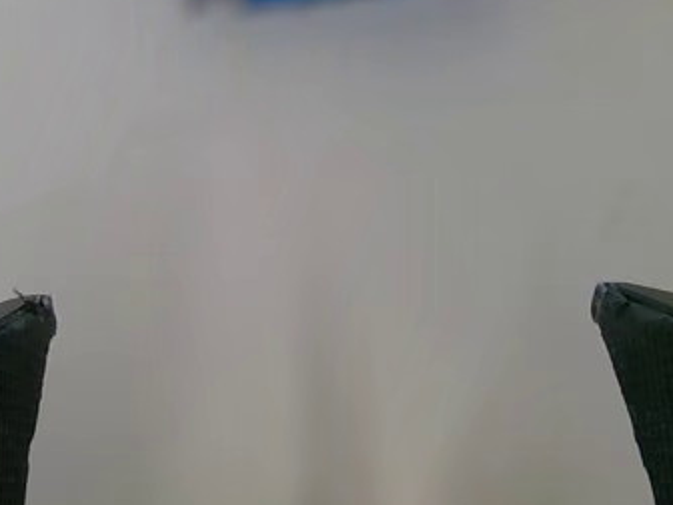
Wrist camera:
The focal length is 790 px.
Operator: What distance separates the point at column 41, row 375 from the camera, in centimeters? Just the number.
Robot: 9.4
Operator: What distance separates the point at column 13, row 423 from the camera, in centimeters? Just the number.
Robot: 8.3
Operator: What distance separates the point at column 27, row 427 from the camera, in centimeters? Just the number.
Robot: 8.8
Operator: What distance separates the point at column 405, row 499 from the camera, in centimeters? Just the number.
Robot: 19.8
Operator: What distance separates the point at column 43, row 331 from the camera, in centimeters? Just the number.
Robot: 9.5
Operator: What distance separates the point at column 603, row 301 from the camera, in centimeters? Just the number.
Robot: 10.8
